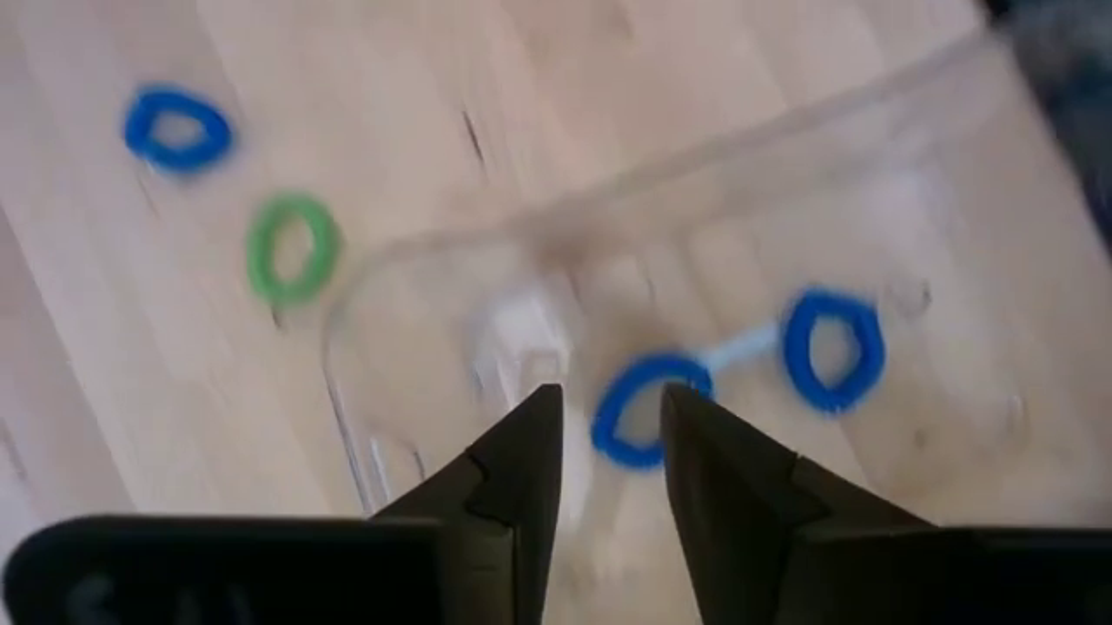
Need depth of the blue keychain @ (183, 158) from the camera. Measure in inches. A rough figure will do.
11 inches.
